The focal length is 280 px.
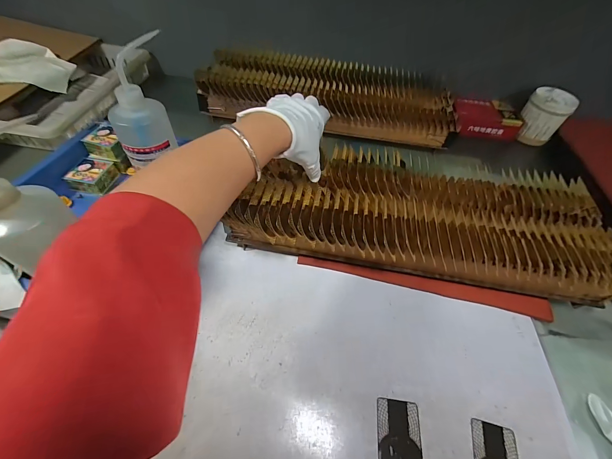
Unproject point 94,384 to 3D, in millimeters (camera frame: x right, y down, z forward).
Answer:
(-91, 66, 121)

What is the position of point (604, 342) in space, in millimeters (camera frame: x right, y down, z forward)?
(431, 163, 409)

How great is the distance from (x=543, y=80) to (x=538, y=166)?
1.197ft

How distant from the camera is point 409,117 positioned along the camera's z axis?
600 millimetres

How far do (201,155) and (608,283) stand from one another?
52.6 cm

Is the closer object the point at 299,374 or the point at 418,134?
the point at 299,374

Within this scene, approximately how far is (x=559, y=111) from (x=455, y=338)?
0.640 meters

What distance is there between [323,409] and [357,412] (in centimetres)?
4.0

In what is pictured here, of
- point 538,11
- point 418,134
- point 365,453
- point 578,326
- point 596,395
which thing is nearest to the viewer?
point 365,453

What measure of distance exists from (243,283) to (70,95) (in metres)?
0.658

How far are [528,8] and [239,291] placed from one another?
1231 mm

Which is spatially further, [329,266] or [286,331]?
[329,266]

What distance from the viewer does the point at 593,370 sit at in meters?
0.387

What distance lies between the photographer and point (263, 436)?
313mm

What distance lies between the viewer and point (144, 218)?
0.172m

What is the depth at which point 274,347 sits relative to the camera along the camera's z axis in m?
0.370

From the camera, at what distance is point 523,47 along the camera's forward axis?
0.938 m

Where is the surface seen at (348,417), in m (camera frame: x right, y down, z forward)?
(0.049, 0.219, 0.329)

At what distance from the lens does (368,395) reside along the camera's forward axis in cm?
34.4

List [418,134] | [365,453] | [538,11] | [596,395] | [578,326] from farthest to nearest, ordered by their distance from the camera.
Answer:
[538,11]
[418,134]
[578,326]
[596,395]
[365,453]

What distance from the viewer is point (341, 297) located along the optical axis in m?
0.408

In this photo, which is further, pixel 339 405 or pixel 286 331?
pixel 286 331

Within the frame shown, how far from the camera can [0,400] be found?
10.9 cm
